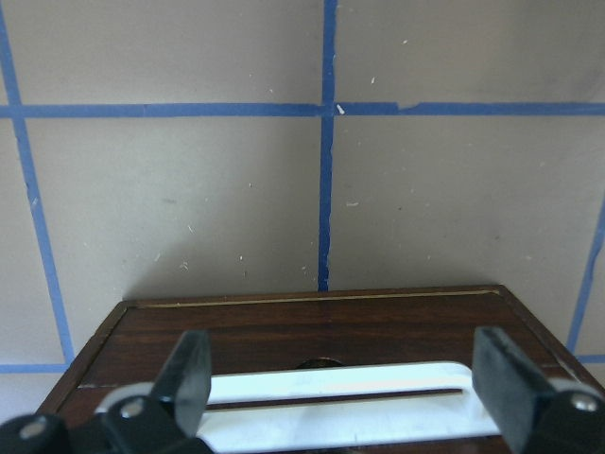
closer one? pixel (x=544, y=43) / pixel (x=350, y=413)
Answer:
pixel (x=350, y=413)
How far away from the viewer does pixel (x=304, y=289) sit in centimeters?
Answer:
39.8
Between pixel (x=513, y=28) and pixel (x=90, y=318), which is further from where the shot was taken?
Answer:
pixel (x=90, y=318)
At what distance from the camera does pixel (x=481, y=104) appear in centimeters?
Answer:
34.5
